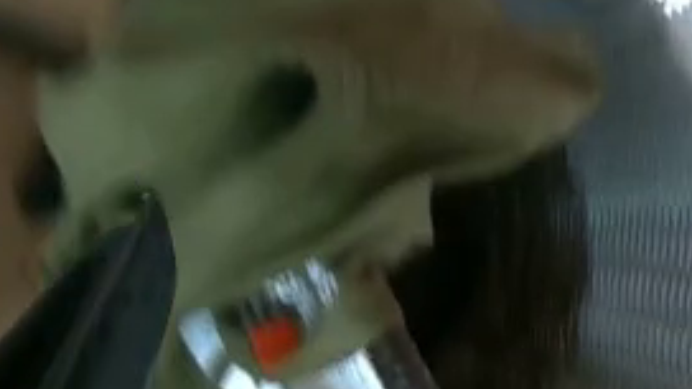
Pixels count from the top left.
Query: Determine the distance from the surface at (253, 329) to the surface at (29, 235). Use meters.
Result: 0.474 m
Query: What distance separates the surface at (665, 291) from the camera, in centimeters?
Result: 57.4 cm
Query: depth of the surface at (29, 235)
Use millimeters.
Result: 660 mm
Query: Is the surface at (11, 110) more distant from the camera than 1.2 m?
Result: no
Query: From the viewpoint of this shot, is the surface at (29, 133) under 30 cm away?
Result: no
